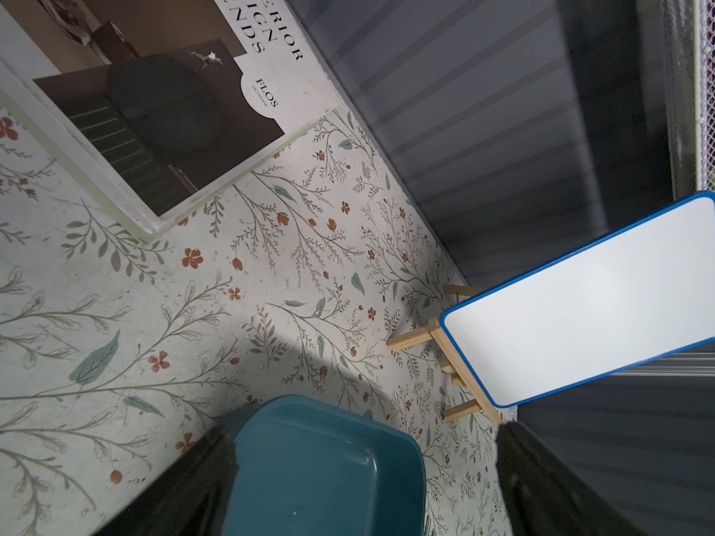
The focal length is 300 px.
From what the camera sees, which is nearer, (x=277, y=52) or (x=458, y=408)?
(x=277, y=52)

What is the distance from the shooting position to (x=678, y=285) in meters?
0.33

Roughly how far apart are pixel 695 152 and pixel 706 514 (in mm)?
637

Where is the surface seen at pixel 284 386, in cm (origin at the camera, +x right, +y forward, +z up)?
(-7.1, 29.5, -10.8)

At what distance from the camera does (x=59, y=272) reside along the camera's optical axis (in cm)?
19.4

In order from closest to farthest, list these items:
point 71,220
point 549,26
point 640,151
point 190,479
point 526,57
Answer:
point 190,479, point 71,220, point 549,26, point 526,57, point 640,151

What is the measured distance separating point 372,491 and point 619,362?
35.7 centimetres

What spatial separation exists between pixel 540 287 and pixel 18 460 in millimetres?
446

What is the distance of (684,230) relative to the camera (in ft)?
0.99

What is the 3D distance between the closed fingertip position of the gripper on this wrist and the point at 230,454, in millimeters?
41

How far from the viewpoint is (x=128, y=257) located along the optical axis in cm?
22.1

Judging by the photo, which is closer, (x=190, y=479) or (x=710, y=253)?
(x=190, y=479)

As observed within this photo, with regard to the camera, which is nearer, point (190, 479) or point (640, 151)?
point (190, 479)

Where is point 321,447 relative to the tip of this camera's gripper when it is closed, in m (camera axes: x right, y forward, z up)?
(-0.038, 0.215, -0.122)

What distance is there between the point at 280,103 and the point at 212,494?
30.6 centimetres

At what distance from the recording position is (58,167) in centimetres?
20.2

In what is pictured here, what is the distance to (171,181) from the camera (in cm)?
21.3

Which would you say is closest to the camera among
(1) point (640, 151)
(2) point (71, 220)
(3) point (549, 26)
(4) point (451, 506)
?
(2) point (71, 220)

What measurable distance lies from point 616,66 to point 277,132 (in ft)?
1.35

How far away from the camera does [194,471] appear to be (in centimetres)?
7.5

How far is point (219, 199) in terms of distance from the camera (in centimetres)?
28.0

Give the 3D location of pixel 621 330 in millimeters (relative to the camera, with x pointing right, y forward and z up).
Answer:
(329, 370, -73)

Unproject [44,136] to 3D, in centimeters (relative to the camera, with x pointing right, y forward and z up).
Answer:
(-20.4, 19.9, 8.1)

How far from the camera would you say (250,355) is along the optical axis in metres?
0.28

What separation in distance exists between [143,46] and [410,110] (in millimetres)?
363

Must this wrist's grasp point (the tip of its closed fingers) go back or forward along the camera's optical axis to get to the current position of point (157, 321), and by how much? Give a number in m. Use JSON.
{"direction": "forward", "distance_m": 0.133}

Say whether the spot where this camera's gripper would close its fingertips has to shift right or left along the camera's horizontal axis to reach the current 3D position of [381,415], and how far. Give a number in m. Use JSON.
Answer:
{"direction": "right", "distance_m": 0.029}
